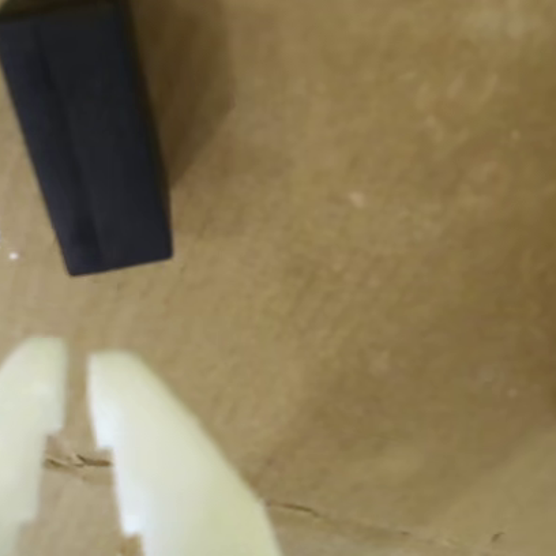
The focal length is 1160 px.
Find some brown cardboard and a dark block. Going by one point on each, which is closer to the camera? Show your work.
Brown cardboard: at (408, 96), depth: about 15.8 cm
Dark block: at (62, 32), depth: about 12.5 cm
Compare the depths: 12.5 < 15.8
Answer: dark block
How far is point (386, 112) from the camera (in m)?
0.160
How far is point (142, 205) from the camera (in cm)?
14.1
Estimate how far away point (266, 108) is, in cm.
15.8
